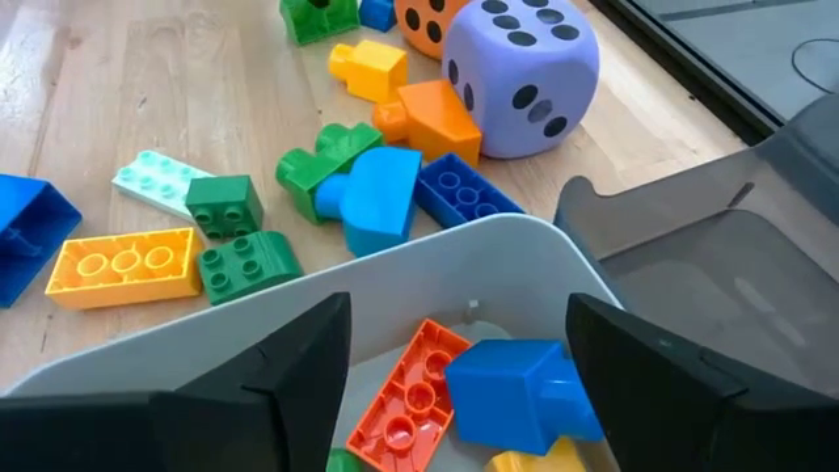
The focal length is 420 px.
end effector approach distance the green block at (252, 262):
10.3 cm.
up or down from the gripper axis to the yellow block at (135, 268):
Down.
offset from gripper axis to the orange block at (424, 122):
Left 0.9 cm / up 3.0 cm.
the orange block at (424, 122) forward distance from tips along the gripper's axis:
18.5 cm.
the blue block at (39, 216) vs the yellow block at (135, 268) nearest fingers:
The yellow block.
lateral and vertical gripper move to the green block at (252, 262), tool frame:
Left 9.8 cm / down 3.3 cm.
